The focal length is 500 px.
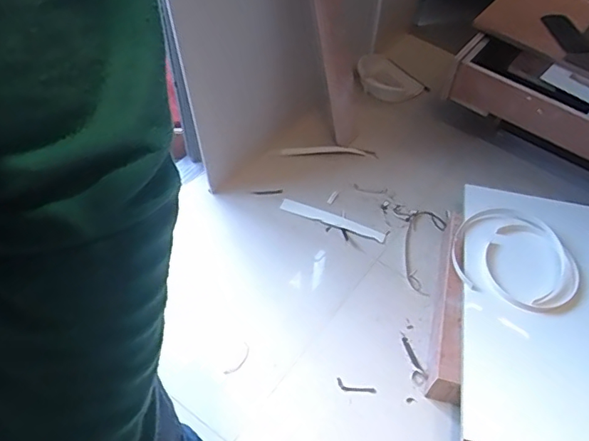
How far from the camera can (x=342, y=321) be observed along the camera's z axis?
4.210ft

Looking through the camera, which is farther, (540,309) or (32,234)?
(540,309)

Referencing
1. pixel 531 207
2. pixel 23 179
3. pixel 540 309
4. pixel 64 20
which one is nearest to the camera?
pixel 64 20

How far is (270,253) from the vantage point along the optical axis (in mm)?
1429

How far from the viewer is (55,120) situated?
226 millimetres

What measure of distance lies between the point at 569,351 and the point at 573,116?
609 millimetres

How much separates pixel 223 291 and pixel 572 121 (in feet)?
3.331

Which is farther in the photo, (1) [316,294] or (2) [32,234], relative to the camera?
(1) [316,294]

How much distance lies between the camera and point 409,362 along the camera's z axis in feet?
3.830

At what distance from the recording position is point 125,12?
0.226 metres

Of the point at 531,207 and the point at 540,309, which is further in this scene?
the point at 531,207

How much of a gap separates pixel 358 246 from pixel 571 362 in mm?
599

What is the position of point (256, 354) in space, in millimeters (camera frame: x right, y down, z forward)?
(-91, 323, 1220)

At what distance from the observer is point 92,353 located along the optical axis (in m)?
0.234

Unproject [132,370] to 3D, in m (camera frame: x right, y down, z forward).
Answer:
(-0.079, 0.074, 0.254)

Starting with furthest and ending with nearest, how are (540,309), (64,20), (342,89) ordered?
(342,89)
(540,309)
(64,20)

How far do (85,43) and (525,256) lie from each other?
3.894 feet

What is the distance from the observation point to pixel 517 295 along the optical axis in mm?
1111

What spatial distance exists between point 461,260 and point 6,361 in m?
1.095

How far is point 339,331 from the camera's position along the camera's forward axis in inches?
49.64

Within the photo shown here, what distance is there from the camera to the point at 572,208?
1237 millimetres

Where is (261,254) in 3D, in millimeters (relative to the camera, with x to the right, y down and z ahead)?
(-92, 97, 1424)

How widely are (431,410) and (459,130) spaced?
0.964 m
